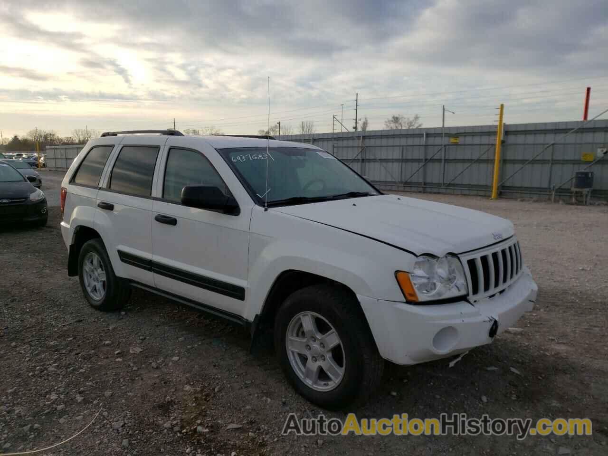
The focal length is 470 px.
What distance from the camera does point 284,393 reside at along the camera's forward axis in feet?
11.1

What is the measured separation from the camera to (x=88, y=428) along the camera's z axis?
2.93m

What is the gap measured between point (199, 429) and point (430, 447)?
1.41 m

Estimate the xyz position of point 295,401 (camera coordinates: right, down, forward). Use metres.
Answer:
(-0.06, 1.21, 3.28)

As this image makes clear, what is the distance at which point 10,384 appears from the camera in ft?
11.3

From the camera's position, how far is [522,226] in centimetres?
1128

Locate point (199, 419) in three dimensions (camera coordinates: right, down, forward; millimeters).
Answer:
(-676, 1240, 3059)

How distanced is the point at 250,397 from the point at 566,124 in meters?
18.2

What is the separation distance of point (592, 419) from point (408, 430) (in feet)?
3.99

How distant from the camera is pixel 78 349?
4055 millimetres

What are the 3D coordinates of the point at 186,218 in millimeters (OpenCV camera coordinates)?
(-946, -75, 3809)

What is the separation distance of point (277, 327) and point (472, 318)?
1289mm

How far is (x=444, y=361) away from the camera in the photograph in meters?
3.81

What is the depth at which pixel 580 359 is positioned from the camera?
3.90 m

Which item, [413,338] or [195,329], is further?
[195,329]

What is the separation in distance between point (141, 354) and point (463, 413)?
8.49 feet

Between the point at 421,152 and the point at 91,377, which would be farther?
the point at 421,152

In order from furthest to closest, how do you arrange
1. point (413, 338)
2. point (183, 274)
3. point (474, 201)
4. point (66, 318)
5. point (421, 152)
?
1. point (421, 152)
2. point (474, 201)
3. point (66, 318)
4. point (183, 274)
5. point (413, 338)

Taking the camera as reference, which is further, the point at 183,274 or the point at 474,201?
the point at 474,201

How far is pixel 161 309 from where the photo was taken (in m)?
5.08

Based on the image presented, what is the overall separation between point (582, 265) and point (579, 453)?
507 centimetres

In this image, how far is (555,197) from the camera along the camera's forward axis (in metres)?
17.7

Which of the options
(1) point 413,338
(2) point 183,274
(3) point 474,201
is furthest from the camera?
(3) point 474,201
